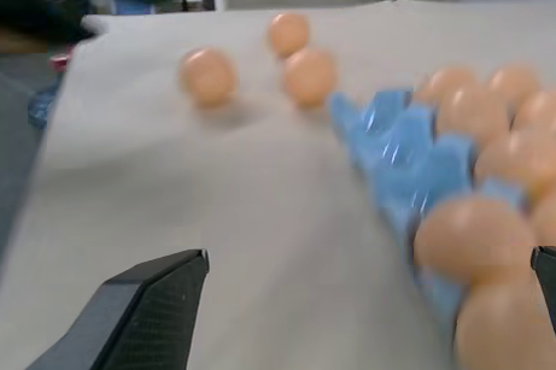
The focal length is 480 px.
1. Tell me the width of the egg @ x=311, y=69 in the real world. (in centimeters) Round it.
Best guess: 4 cm.
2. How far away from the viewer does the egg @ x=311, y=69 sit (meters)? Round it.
It's 0.36 m away.
